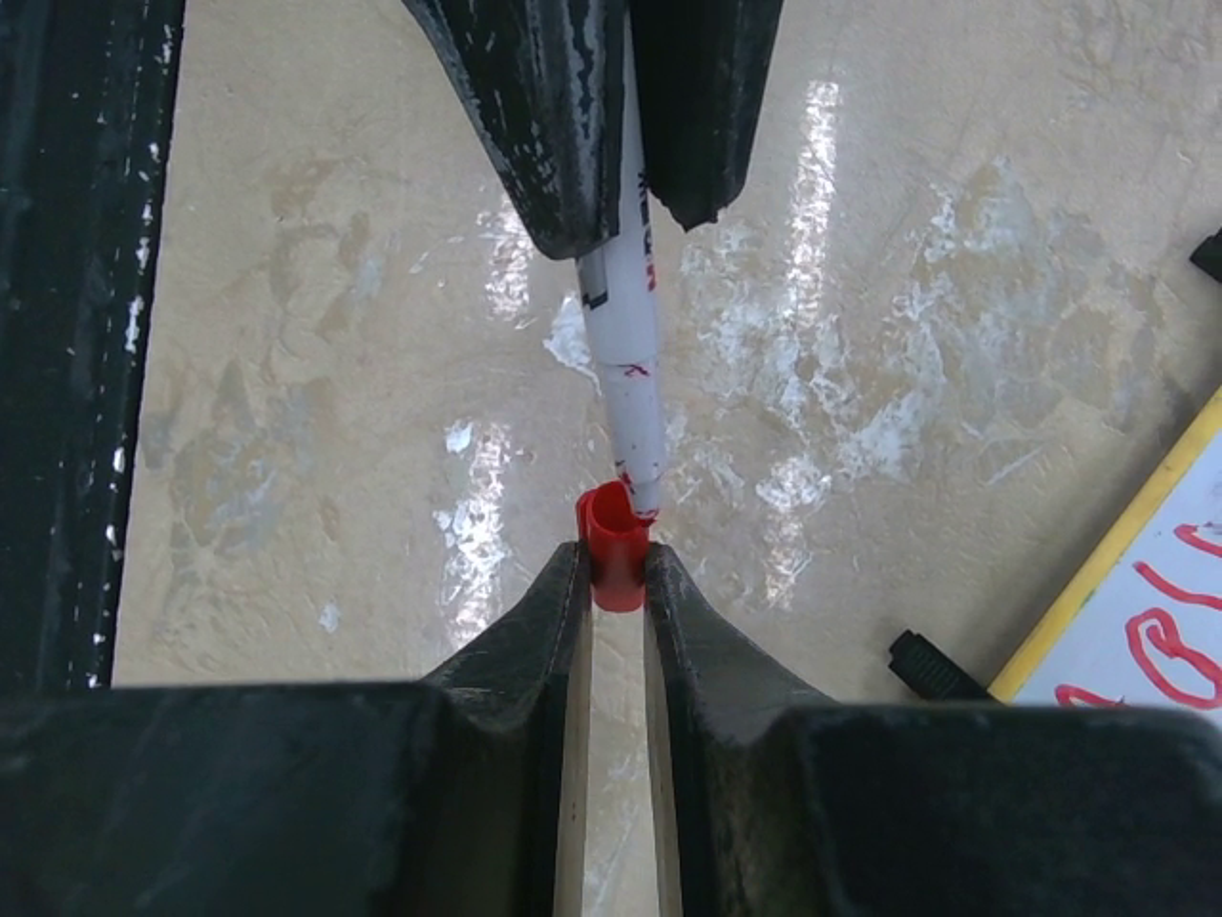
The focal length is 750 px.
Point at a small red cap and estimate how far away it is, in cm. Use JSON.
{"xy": [608, 526], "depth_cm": 14.0}
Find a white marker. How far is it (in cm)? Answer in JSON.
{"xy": [617, 277], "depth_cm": 9.1}
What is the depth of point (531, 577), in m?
0.23
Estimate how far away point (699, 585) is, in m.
0.23
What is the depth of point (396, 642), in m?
0.24
